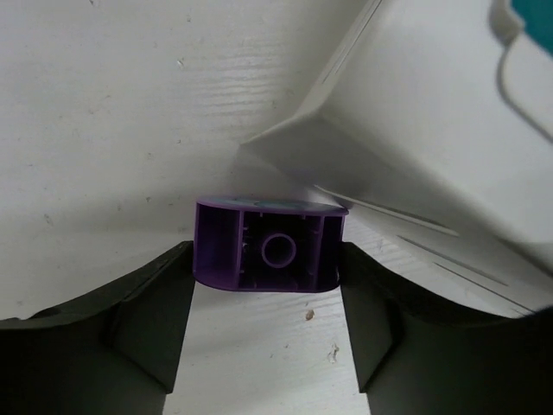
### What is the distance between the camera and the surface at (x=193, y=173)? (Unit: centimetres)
15.7 cm.

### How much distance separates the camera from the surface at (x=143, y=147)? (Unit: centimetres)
15.2 cm.

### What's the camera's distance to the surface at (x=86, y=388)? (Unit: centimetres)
6.6 cm.

